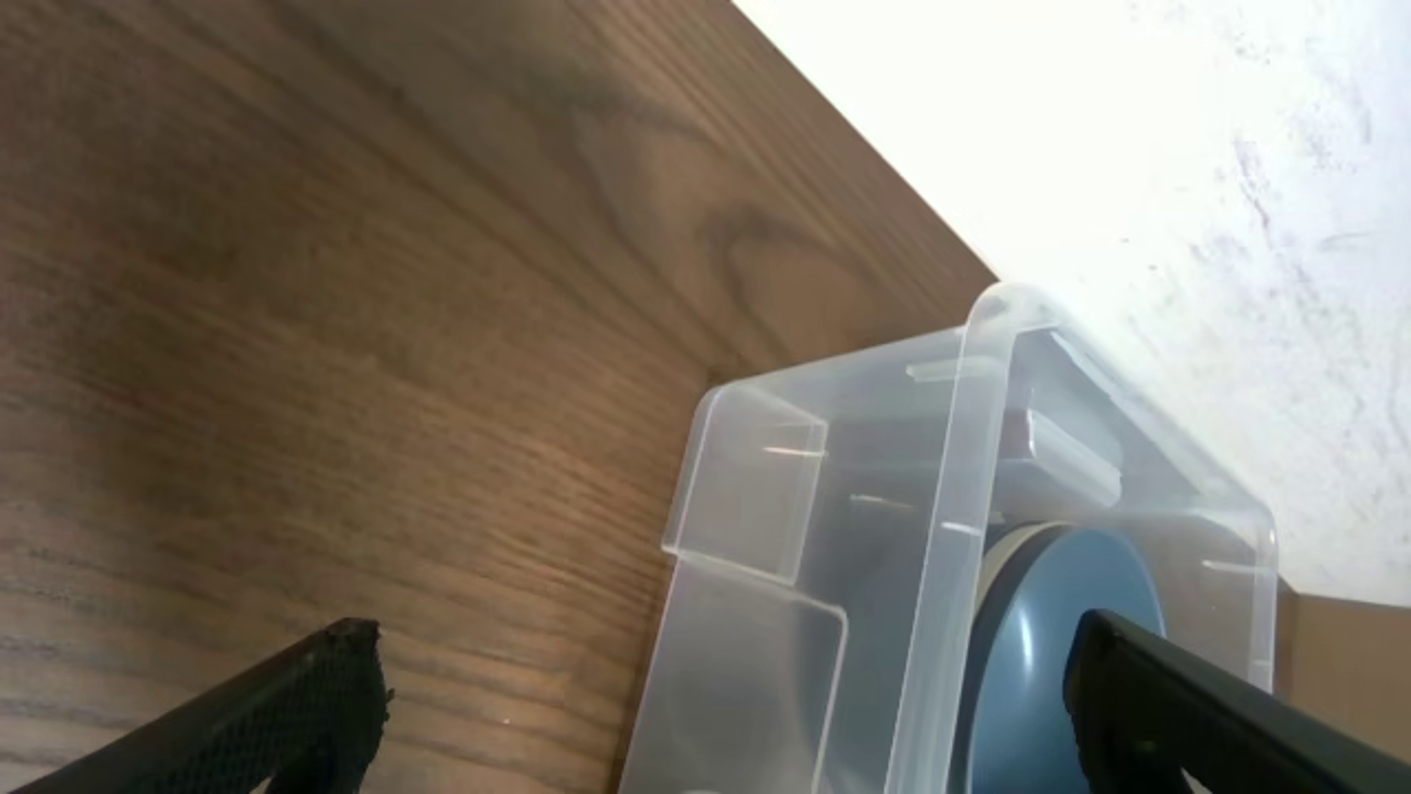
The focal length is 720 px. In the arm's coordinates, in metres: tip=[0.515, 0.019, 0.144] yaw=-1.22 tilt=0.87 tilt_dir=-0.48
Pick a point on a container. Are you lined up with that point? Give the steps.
Container: at (993, 389)
Spot straight below the gripper: (364, 542)
Offset right in the picture ~ 0.111 m
Offset up in the picture ~ 0.045 m
Picture right, in the arm's axes = (cos(yaw), sin(yaw)) = (cos(-1.22), sin(-1.22)) = (0.344, -0.939)
Picture up, in the arm's axes = (-sin(yaw), cos(yaw)) = (0.939, 0.344)
Move = offset right * picture right + offset up * picture up = 0.111 * (0.344, -0.939) + 0.045 * (0.939, 0.344) = (0.080, -0.089) m
New position = tip + move = (0.515, 0.019) + (0.080, -0.089) = (0.595, -0.070) m
Distance to move = sqrt(0.080**2 + (-0.089)**2) = 0.120 m
Lined up (within 0.02 m)? 0.120 >= 0.02, so no
